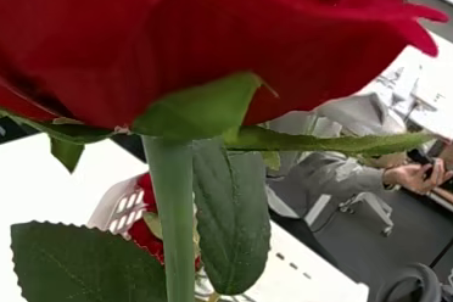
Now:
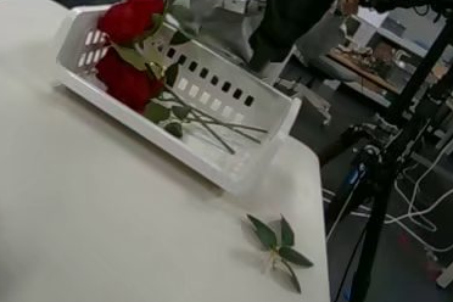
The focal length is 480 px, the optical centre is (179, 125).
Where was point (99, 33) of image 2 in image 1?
[134, 198]
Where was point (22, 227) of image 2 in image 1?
out of view
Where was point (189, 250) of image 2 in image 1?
out of view
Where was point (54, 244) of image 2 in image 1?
out of view
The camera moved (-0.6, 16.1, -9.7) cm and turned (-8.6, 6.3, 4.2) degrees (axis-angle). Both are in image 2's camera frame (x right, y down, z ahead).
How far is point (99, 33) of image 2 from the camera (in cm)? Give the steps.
Match in image 1: (134, 198)
Lens distortion: small
With the camera's turn undone = (134, 198) rotated by (8.6, -6.3, -4.2) degrees = (84, 131)
Parallax in y = 131 - 33 = 98 px
Pixels from centre = 131 - 125 = 6 px
Depth = (focal length · move down - pixels from centre · move ahead) / parallax = (480 · 16.1 - 6 · (-9.7)) / 98 = (7728 - (-58.2)) / 98 = 7786.2 / 98 = 79.5 cm
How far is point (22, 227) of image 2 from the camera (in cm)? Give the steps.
Match in image 1: out of view, so can't triangulate
Estimated depth ≈ 46.2 cm
